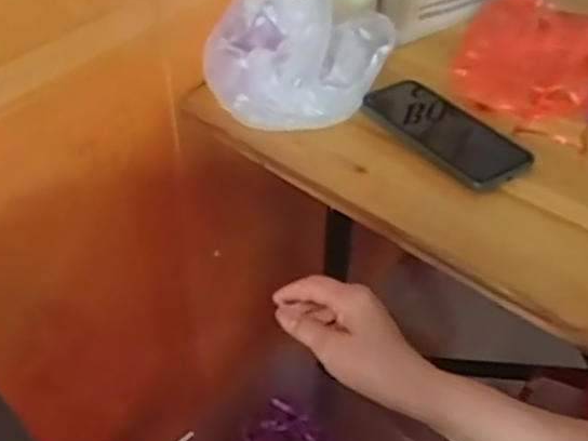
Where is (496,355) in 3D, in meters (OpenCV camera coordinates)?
(0.345, 0.235, 1.268)

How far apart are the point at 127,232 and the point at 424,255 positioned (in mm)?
416

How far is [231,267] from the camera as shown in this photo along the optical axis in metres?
1.081

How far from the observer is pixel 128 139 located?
755 millimetres

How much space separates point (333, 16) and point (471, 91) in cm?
16.3

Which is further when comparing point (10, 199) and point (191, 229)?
point (191, 229)

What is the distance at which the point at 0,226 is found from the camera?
664mm

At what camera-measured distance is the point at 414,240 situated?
2.026 feet

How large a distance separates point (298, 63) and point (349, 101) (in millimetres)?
62

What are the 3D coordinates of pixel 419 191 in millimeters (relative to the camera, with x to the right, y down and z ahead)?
(112, -26, 662)

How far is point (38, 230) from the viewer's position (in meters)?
0.703

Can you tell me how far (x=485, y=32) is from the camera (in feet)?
2.636

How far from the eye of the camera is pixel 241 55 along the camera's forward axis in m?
0.729

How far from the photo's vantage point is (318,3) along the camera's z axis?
0.709 meters

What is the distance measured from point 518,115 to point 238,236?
1.399ft

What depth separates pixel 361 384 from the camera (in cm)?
51.7

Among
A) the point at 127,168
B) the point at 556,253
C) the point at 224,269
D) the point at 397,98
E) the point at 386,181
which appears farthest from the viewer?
the point at 224,269

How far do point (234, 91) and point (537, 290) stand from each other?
343mm

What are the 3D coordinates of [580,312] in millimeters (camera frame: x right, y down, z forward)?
(213, 70, 560)

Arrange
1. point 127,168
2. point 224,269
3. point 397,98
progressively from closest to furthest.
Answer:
point 127,168 → point 397,98 → point 224,269

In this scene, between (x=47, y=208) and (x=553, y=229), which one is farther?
(x=47, y=208)

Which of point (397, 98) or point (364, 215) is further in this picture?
point (397, 98)

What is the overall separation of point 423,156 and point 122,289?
46.4cm
